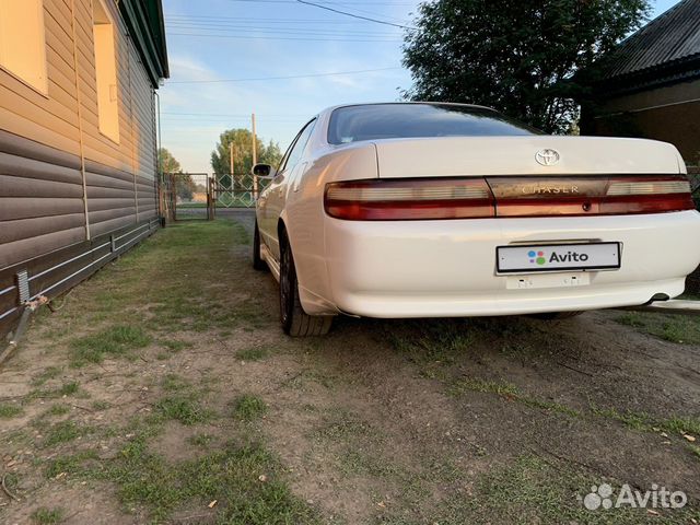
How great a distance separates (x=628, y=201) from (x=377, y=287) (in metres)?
1.21

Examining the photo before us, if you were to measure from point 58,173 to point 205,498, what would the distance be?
387 cm

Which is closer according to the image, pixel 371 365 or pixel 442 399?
pixel 442 399

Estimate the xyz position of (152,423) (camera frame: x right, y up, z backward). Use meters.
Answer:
(-0.80, -0.65, -1.95)

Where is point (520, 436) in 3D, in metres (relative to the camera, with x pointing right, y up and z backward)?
(0.66, -0.67, -1.87)

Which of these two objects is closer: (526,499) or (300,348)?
(526,499)

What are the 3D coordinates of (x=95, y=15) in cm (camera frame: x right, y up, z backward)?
(-359, 348, -681)

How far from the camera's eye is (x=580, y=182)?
6.91ft

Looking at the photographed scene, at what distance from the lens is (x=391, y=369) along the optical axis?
255 cm

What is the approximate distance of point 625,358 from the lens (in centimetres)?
270

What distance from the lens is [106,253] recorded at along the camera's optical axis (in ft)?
19.6

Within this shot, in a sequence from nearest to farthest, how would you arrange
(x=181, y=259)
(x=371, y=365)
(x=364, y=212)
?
1. (x=364, y=212)
2. (x=371, y=365)
3. (x=181, y=259)

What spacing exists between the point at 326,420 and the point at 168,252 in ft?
20.0

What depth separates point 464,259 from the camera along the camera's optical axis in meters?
1.99

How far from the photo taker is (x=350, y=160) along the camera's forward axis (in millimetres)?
2057

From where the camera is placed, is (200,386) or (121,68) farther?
(121,68)

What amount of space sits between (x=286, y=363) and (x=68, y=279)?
2.73 metres

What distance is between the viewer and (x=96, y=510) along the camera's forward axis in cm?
144

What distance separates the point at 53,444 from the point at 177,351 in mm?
1066

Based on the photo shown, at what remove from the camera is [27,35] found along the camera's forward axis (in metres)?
3.95

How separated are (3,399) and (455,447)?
196cm

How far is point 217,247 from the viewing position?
26.1 ft

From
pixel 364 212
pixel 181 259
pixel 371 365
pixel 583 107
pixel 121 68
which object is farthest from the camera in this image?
pixel 583 107
